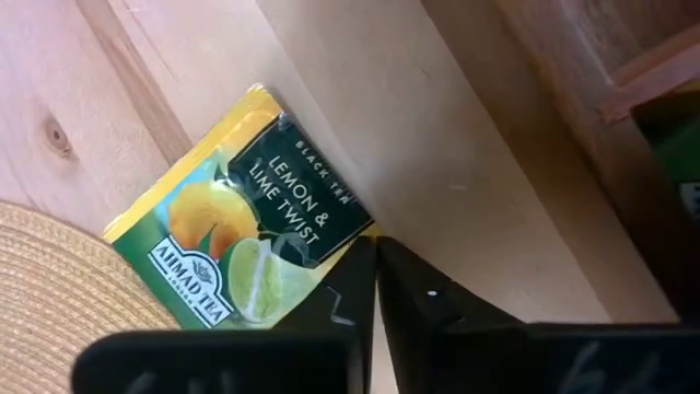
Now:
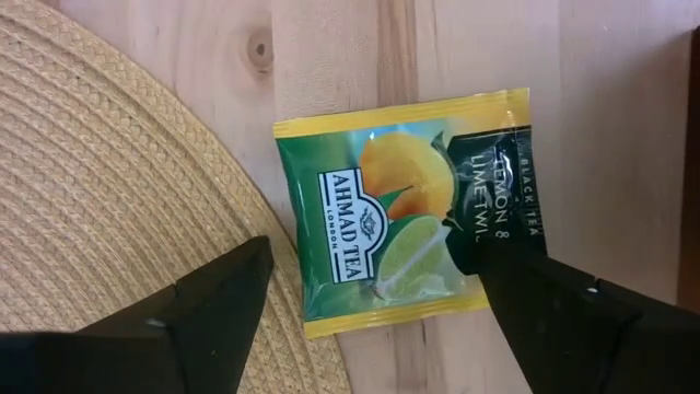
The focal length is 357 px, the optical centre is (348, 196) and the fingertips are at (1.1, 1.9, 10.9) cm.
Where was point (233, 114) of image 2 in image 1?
[69, 196]
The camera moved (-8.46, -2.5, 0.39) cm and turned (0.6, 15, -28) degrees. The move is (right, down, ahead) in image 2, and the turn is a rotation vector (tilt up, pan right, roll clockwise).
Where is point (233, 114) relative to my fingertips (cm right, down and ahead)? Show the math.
Match in image 1: (69, 196)
Lens distortion: small
With the camera's turn undone = (69, 196) rotated by (-0.6, -15, 28) degrees = (-74, 4)
Disparity in x = -74 - 233 = -307 px
Pixels from centre = -74 - 348 = -422 px
Depth = (focal length * move right - pixels from centre * move ahead) / disparity = (357 * (-8.46) - (-422) * 0.39) / (-307) = (-3020.22 - (-164.58)) / (-307) = -2855.64 / (-307) = 9.3 cm
Right of the camera = (x - centre x) * depth / focal length = (233 - 348) * 9.3 / 357 = -3.0 cm
Down from the camera = (y - centre y) * depth / focal length = (114 - 196) * 9.3 / 357 = -2.1 cm
From the fingertips = (right, down, depth) - fingertips = (-3.0, -2.1, 9.3) - (1.1, 1.9, 10.9) = (-4.1, -4.0, -1.6) cm
Between the fingers? no
